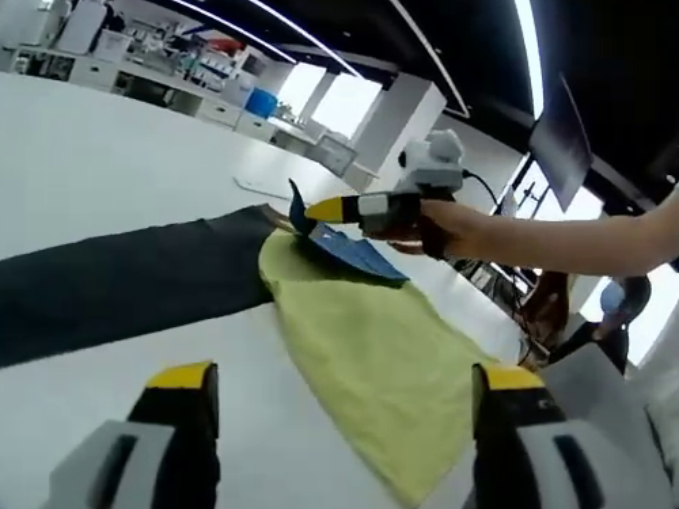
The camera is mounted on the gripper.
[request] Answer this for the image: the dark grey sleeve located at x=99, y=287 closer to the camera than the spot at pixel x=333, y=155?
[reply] Yes
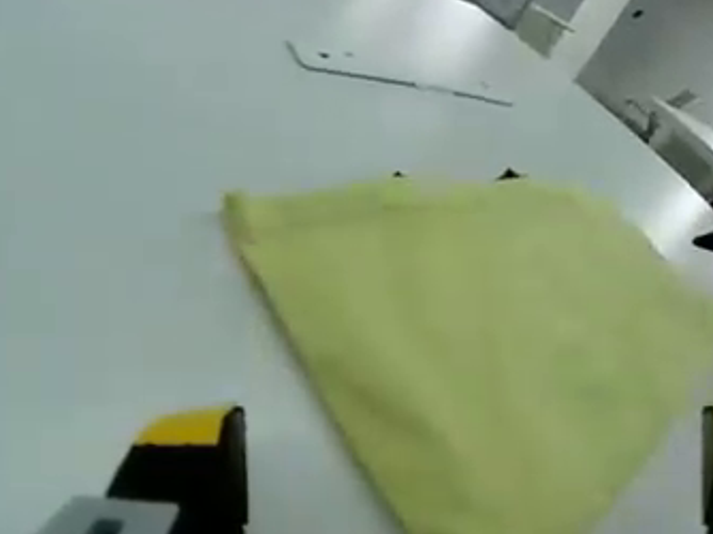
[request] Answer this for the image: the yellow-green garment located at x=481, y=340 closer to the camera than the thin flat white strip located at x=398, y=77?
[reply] Yes
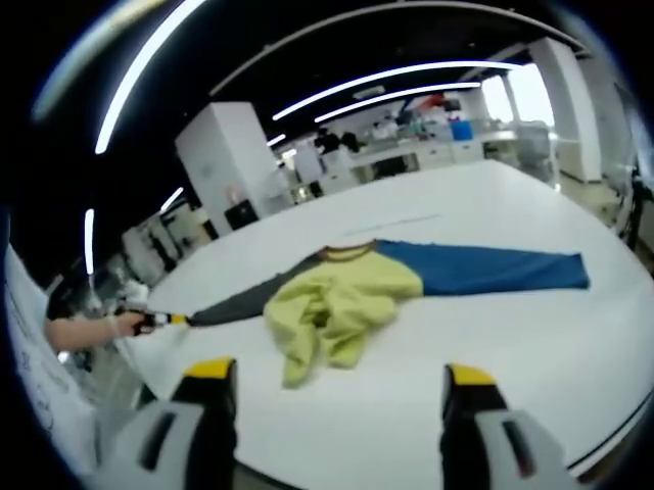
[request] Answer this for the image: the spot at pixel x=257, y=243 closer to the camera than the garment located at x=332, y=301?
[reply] No
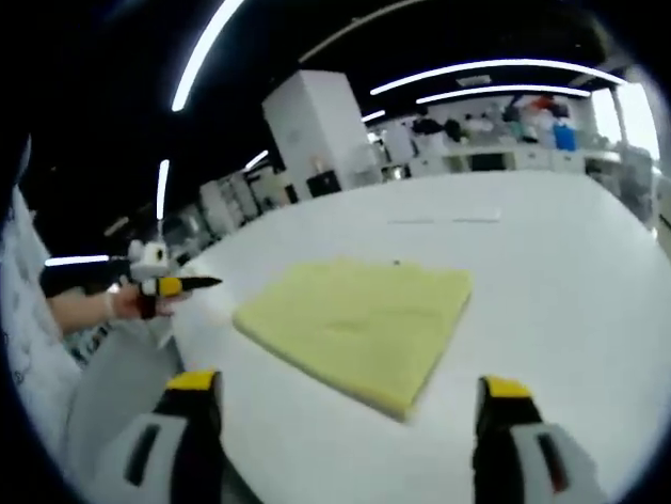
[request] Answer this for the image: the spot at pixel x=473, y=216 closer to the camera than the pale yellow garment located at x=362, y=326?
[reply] No
